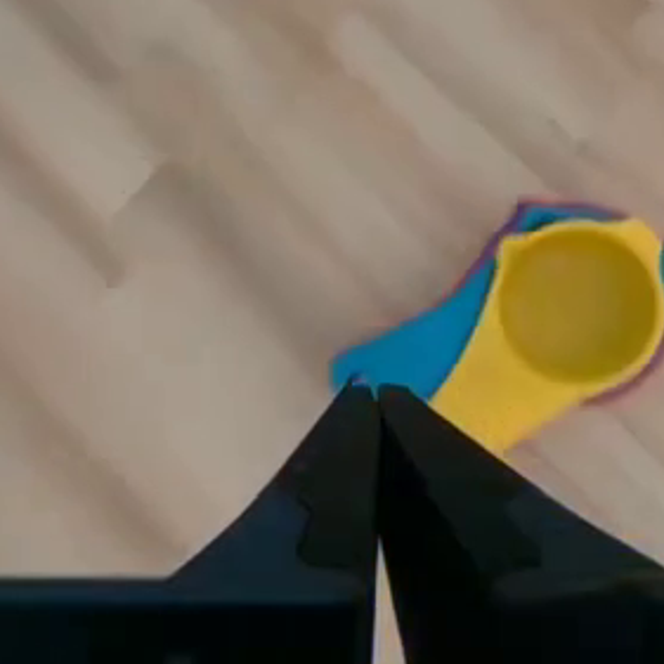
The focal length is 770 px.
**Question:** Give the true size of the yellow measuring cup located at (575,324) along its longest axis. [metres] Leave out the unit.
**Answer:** 0.092

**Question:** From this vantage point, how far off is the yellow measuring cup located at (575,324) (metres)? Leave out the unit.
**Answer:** 0.304

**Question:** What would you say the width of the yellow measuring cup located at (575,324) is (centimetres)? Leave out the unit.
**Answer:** 6.3

